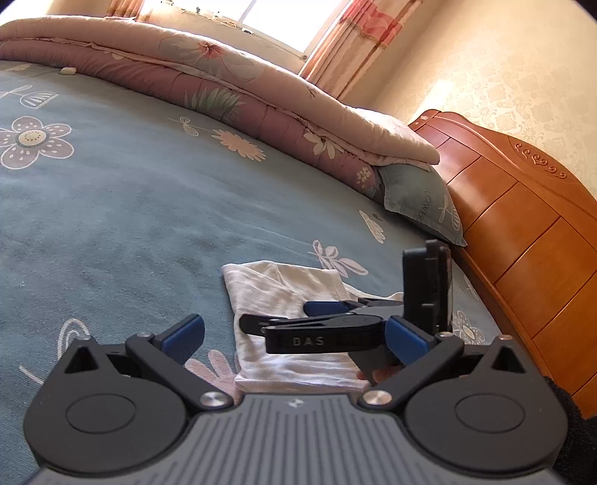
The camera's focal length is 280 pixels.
Q: I need the depth offset of the pillow at (421,197) relative to point (281,308), please.
A: 0.562 meters.
Q: I need the depth offset of the rolled quilt at (209,85) relative to point (212,399), please.
A: 0.601 meters.
Q: I need the depth offset of point (177,46) relative to point (317,282), please.
A: 0.182 meters.
Q: I need the depth offset of point (384,122) relative to point (295,131), please.
A: 0.169 meters.
Q: I need the depth offset of the bed at (123,209) relative to point (105,257), please.
A: 0.058 meters.
Q: Determine the distance from the pillow at (421,197) to point (281,308).
A: 0.759 meters.
Q: dist the bed at (123,209) to the rolled quilt at (209,85)?
A: 0.572 meters.
